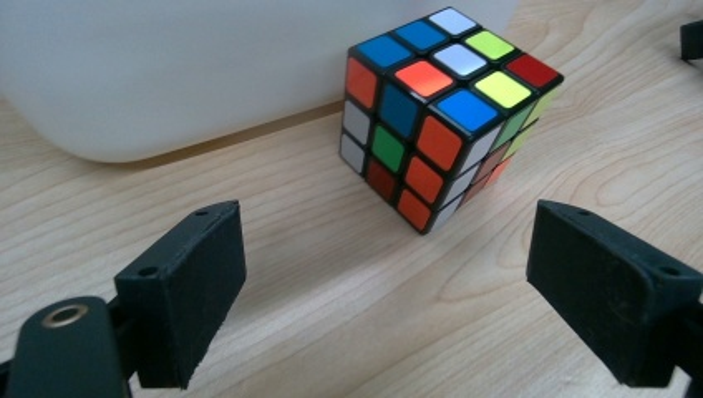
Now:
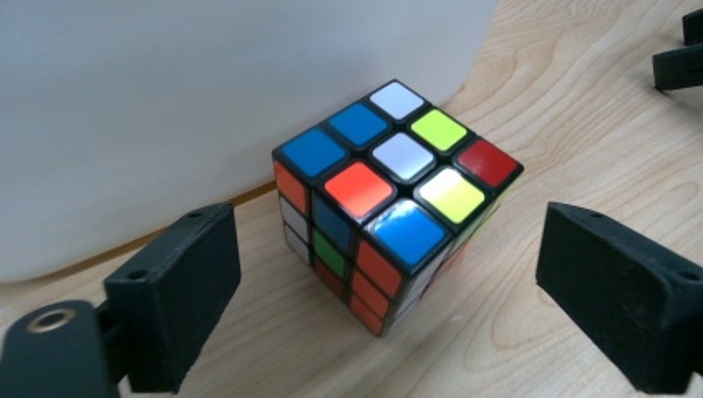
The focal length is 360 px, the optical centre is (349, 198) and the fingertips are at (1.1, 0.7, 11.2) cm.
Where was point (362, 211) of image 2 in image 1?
[427, 93]
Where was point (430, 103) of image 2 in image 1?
[481, 26]
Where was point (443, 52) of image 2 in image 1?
out of view
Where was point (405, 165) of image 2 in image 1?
[462, 66]
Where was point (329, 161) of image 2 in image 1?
[397, 58]
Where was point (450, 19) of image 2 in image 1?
out of view
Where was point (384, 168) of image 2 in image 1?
[444, 66]
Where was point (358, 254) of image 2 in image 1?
[421, 133]
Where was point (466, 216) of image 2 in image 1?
[515, 104]
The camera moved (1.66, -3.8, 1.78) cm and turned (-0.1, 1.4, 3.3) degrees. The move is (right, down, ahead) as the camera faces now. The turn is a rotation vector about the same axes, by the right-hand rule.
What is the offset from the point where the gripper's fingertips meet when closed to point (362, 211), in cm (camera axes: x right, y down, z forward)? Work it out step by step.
In image 1: (427, 93)
Lens distortion: small
Without the rotation = (427, 93) rotated by (0.1, -1.4, -3.3) degrees = (412, 89)
Shift in y = 89 - 211 = -122 px
Pixels from centre = 89 - 198 = -109 px
Depth = (focal length × move down - pixels from centre × move ahead) / shift = (360 × (-3.8) - (-109) × 1.78) / (-122) = (-1368 - (-194.02)) / (-122) = -1173.98 / (-122) = 9.6 cm
Right of the camera = (x - centre x) × depth / focal length = (362 - 349) × 9.6 / 360 = 0.3 cm
Down from the camera = (y - centre y) × depth / focal length = (211 - 198) × 9.6 / 360 = 0.3 cm
Offset = (right, down, depth) - fingertips = (0.3, 0.3, 9.6) - (1.1, 0.7, 11.2) = (-0.8, -0.4, -1.6) cm
Between the fingers? yes
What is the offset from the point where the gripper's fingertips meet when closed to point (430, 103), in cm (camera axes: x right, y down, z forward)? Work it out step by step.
In image 1: (481, 26)
Lens distortion: small
Without the rotation = (481, 26) rotated by (0.1, -1.4, -3.3) degrees = (461, 20)
Shift in y = 20 - 103 = -83 px
Pixels from centre = 20 - 198 = -178 px
Depth = (focal length × move down - pixels from centre × move ahead) / shift = (360 × (-3.8) - (-178) × 1.78) / (-83) = (-1368 - (-316.84)) / (-83) = -1051.16 / (-83) = 12.7 cm
Right of the camera = (x - centre x) × depth / focal length = (430 - 349) × 12.7 / 360 = 2.9 cm
Down from the camera = (y - centre y) × depth / focal length = (103 - 198) × 12.7 / 360 = -3.4 cm
Offset = (right, down, depth) - fingertips = (2.9, -3.4, 12.7) - (1.1, 0.7, 11.2) = (1.8, -4.1, 1.5) cm
Between the fingers? no
